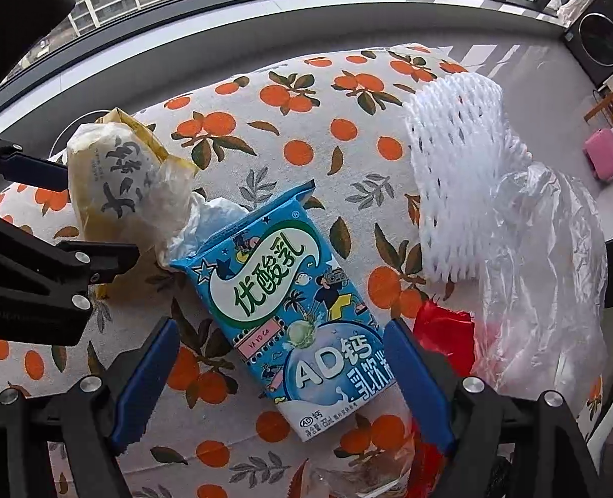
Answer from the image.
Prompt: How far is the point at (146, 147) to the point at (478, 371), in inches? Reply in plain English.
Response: Around 7.8 inches, point to point.

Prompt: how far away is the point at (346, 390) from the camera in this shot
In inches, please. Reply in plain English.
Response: About 5.3 inches.

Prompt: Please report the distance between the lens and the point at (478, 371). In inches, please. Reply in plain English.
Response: Close to 4.8 inches.

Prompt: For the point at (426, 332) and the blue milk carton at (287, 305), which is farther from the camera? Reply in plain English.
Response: That would be the point at (426, 332).

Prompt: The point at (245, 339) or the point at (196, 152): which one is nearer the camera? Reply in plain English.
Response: It looks like the point at (245, 339) is nearer.

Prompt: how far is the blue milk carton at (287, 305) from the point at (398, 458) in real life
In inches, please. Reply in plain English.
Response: About 4.2 inches.

